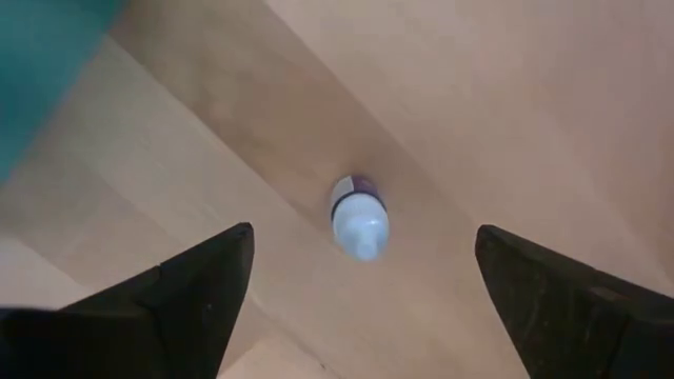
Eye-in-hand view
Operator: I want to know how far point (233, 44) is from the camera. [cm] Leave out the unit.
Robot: 12.8
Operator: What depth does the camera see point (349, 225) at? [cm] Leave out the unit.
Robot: 11.3
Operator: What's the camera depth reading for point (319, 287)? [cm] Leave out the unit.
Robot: 15.2
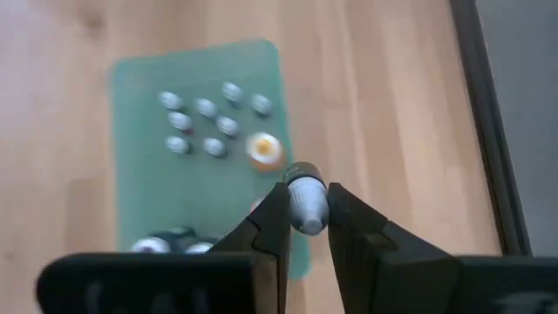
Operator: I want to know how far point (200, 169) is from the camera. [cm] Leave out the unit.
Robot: 35.8
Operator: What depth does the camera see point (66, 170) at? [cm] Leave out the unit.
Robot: 35.1
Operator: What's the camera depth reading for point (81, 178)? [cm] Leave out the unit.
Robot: 35.0
